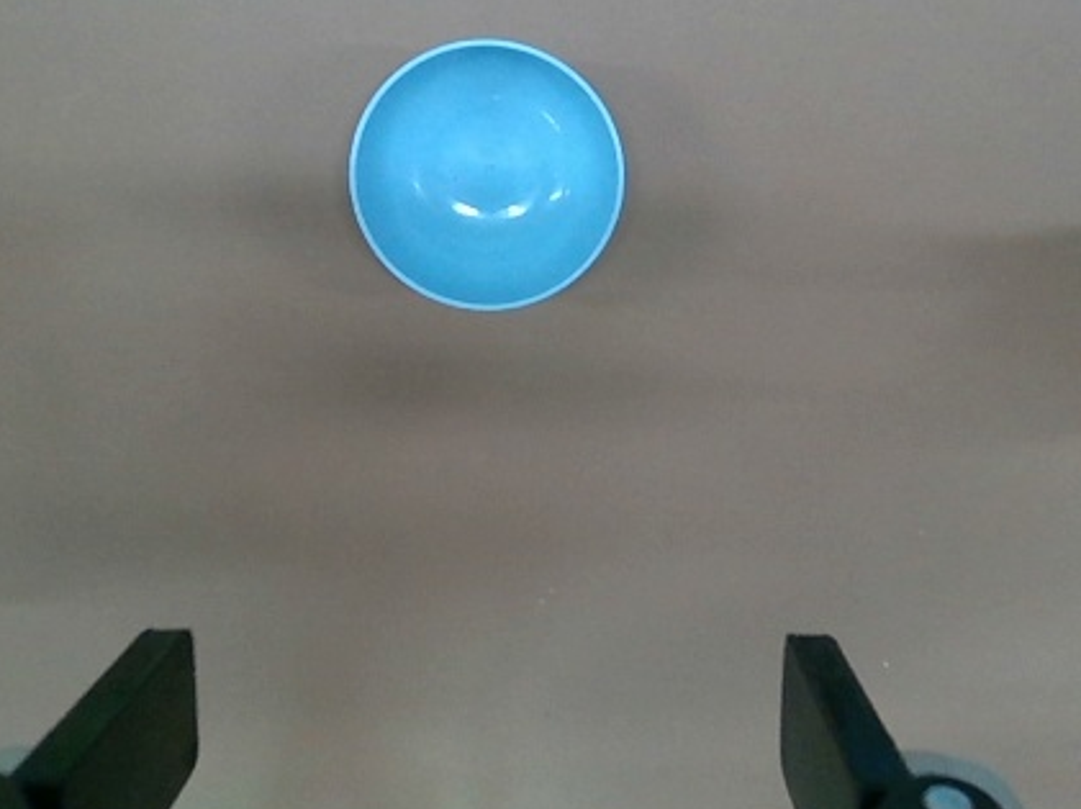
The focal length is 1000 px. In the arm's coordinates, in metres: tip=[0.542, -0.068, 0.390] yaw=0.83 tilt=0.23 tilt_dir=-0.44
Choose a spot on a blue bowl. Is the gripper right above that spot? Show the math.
Blue bowl: at (484, 152)
Spot straight below the gripper: (484, 178)
Offset right in the picture ≈ 0.000 m
Offset up in the picture ≈ 0.013 m
Picture right, in the arm's axes = (cos(yaw), sin(yaw)) = (cos(0.83), sin(0.83)) = (0.675, 0.738)
Picture up, in the arm's axes = (-sin(yaw), cos(yaw)) = (-0.738, 0.675)
Move = offset right × picture right + offset up × picture up = 0.000 × (0.675, 0.738) + 0.013 × (-0.738, 0.675) = (-0.010, 0.009) m
Target = tip + move = (0.542, -0.068) + (-0.010, 0.009) = (0.532, -0.059) m
Distance to move = √((-0.010)² + 0.009²) = 0.013 m
Lined up (within 0.02 m)? 0.013 < 0.02, so yes
